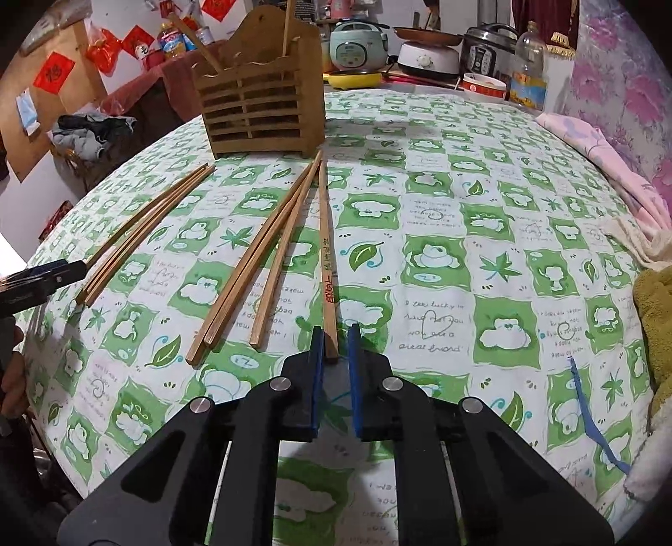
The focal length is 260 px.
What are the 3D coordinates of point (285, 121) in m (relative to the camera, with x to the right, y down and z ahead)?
(-0.055, -0.160, 0.245)

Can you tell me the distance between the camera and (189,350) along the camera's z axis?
12.5cm

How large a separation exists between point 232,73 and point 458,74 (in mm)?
844

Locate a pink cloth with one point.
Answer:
(605,167)

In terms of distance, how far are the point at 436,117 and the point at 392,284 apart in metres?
0.360

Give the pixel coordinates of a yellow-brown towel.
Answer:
(655, 311)

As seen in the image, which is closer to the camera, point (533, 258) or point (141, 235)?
point (533, 258)

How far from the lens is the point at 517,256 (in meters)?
0.151

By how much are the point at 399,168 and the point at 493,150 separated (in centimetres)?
15.6

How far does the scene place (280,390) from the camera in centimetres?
7.0

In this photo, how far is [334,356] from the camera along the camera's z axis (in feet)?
0.392

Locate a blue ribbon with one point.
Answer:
(589, 426)

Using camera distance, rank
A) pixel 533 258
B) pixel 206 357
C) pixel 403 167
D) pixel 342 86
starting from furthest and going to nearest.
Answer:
pixel 342 86, pixel 403 167, pixel 533 258, pixel 206 357

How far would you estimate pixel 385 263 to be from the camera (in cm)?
15.7

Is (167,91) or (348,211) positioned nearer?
(348,211)

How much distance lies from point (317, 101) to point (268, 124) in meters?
0.063

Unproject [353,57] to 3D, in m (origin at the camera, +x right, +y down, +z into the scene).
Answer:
(0.061, -0.749, 0.690)

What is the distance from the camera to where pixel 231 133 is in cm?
27.6

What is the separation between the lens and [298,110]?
0.758ft

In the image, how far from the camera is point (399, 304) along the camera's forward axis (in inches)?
5.39
